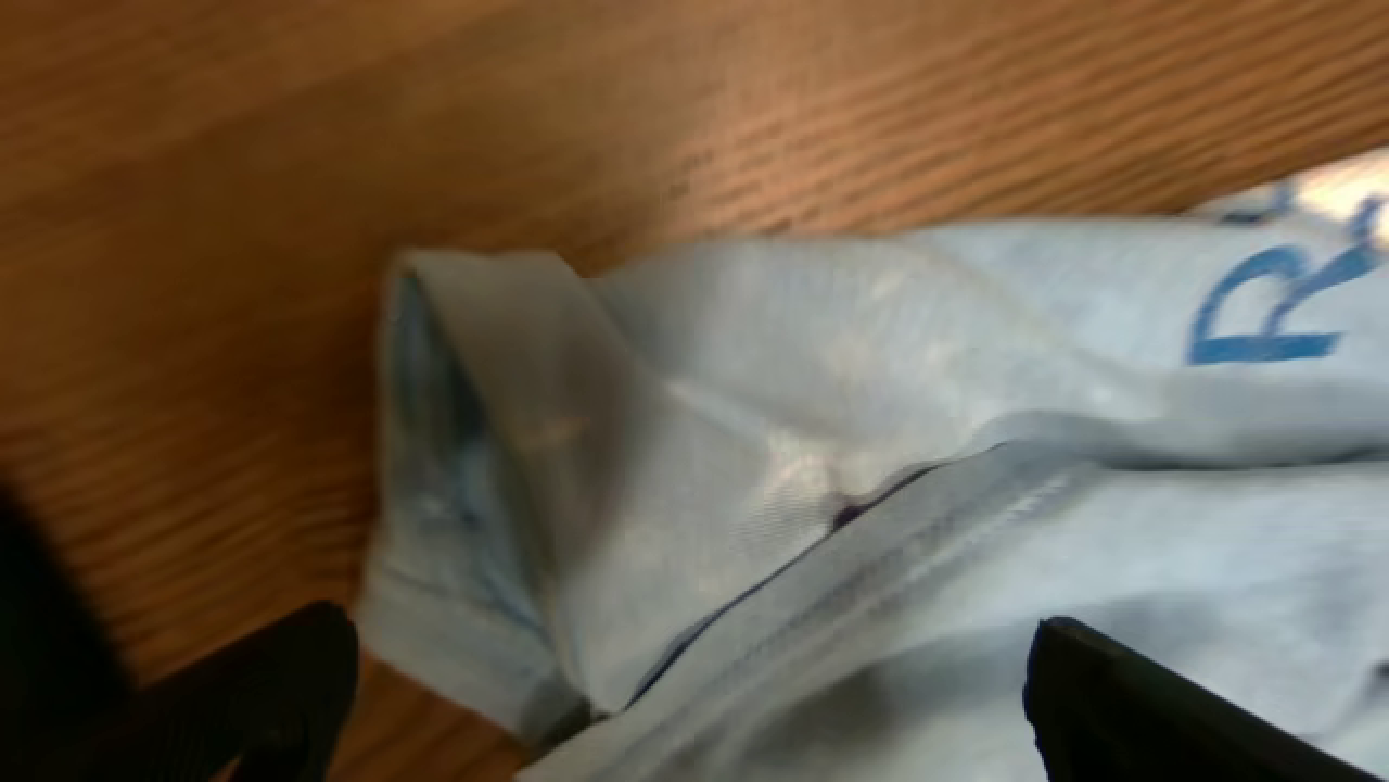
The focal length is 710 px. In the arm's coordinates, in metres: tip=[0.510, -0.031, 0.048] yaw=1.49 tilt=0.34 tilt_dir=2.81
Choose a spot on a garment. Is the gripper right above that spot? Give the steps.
Garment: pixel (673, 422)
Going straight down, the gripper lands at: (677, 561)
Offset right in the picture: about -0.001 m
Offset up in the picture: about 0.025 m
Picture right, in the arm's axes = (cos(yaw), sin(yaw)) = (cos(1.49), sin(1.49)) = (0.081, 0.997)
Picture up, in the arm's axes = (-sin(yaw), cos(yaw)) = (-0.997, 0.081)
Move = offset right * picture right + offset up * picture up = -0.001 * (0.081, 0.997) + 0.025 * (-0.997, 0.081) = (-0.025, 0.001) m
New position = tip + move = (0.510, -0.031) + (-0.025, 0.001) = (0.485, -0.030) m
Distance to move = sqrt((-0.025)^2 + 0.001^2) = 0.025 m
Lined up (within 0.02 m)? 0.025 >= 0.02, so no
